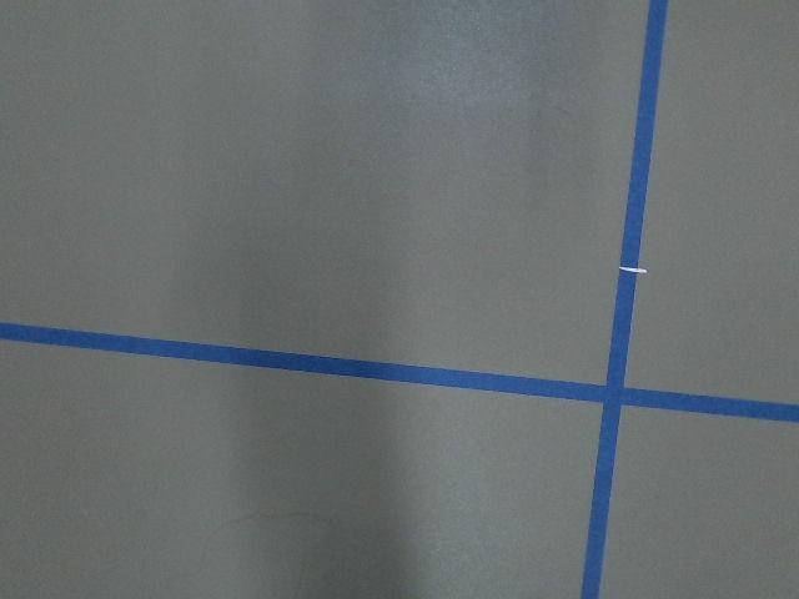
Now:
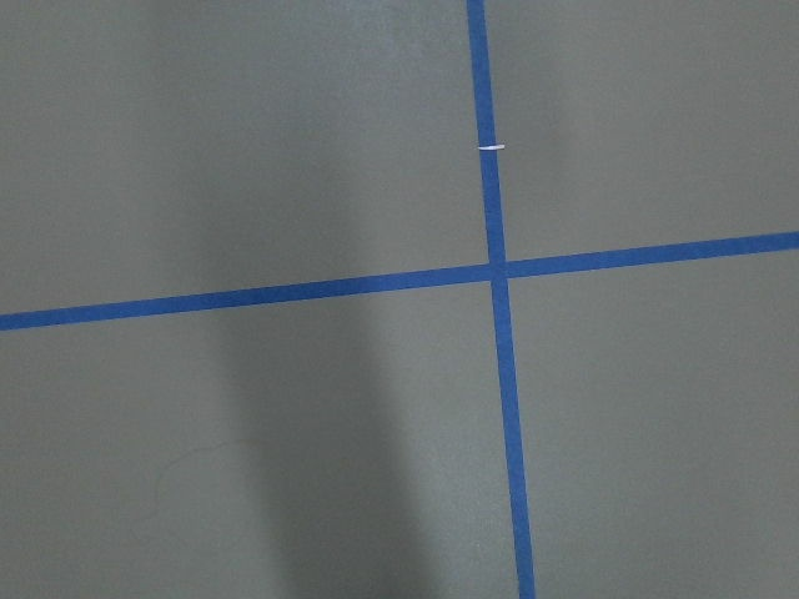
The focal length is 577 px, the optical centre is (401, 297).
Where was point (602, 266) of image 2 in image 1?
[720, 412]
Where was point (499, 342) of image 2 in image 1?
[599, 468]
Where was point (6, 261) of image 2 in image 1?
[101, 277]
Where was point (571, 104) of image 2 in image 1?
[721, 243]
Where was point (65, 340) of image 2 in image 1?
[144, 371]
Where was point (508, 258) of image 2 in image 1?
[628, 385]
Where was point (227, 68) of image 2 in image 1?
[379, 132]
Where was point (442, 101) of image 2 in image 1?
[592, 213]
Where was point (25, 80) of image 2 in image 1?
[165, 97]
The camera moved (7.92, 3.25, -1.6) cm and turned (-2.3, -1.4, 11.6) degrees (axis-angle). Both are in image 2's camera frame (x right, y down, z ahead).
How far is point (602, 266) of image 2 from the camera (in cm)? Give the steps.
In image 1: (720, 412)
Lens distortion: small
With the camera's turn undone = (720, 412) rotated by (2.3, 1.4, -11.6) degrees = (751, 321)
Shift in x = 751 − 602 = 149 px
Pixels from centre = 751 − 401 = 350 px
Depth = (focal length × move right − pixels from centre × move ahead) / shift = (577 × 7.92 − 350 × (-1.6)) / 149 = (4569.84 − (-560)) / 149 = 5129.84 / 149 = 34.4 cm
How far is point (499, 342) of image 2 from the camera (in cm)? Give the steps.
In image 1: (599, 468)
Lens distortion: small
With the camera's turn undone = (599, 468) rotated by (2.3, 1.4, -11.6) degrees = (641, 400)
Shift in x = 641 − 499 = 142 px
Pixels from centre = 641 − 401 = 240 px
Depth = (focal length × move right − pixels from centre × move ahead) / shift = (577 × 7.92 − 240 × (-1.6)) / 142 = (4569.84 − (-384)) / 142 = 4953.84 / 142 = 34.9 cm
